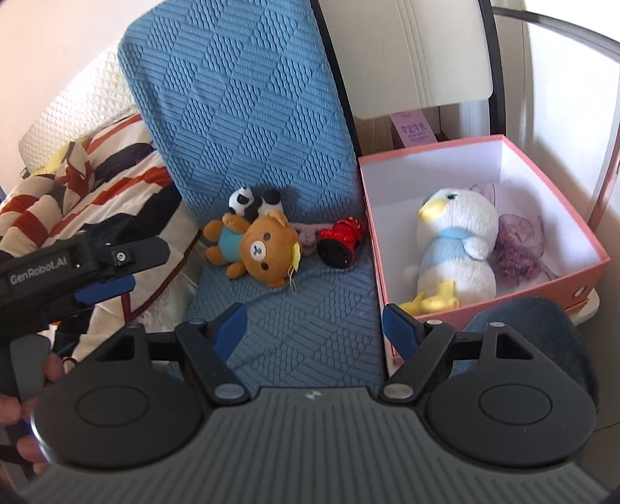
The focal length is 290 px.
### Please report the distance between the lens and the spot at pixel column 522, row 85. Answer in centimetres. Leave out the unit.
44.3

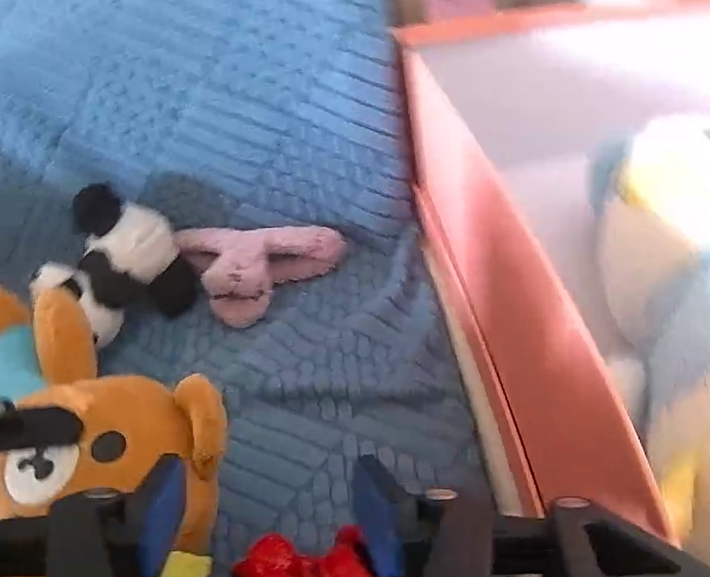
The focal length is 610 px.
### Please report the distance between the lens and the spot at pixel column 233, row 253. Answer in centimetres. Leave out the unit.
33.1

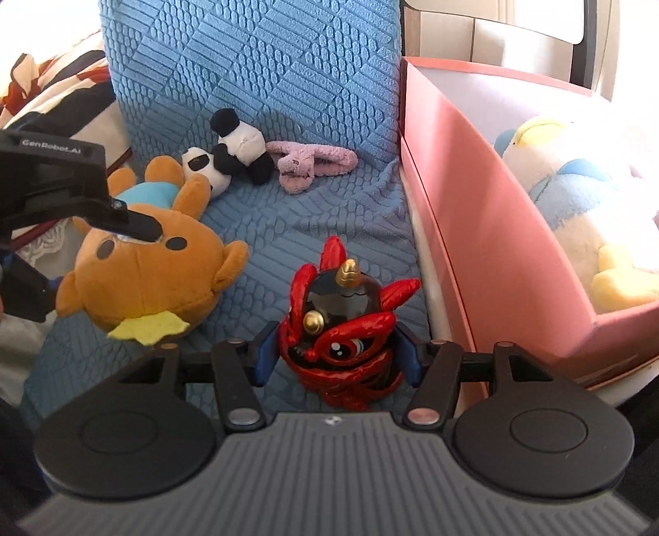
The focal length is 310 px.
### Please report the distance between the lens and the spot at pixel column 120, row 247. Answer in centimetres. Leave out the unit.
13.2

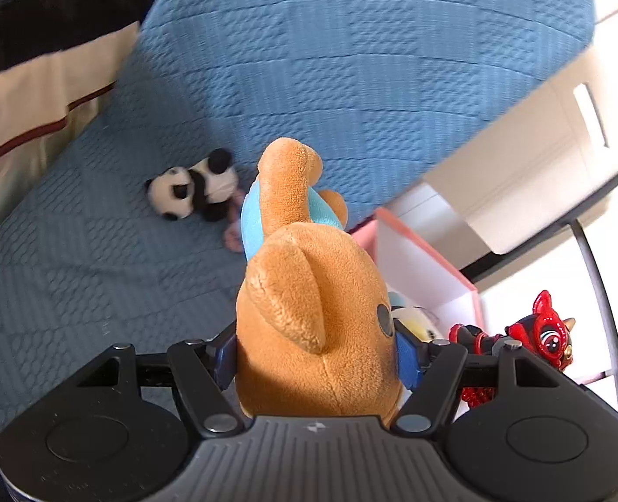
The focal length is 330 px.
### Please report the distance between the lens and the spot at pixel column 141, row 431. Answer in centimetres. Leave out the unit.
5.3

